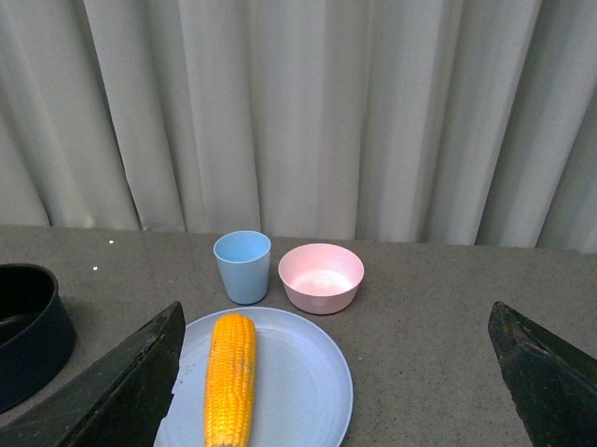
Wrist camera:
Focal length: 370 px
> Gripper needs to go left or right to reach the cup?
Left
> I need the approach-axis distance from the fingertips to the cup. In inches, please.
Around 12.3 inches
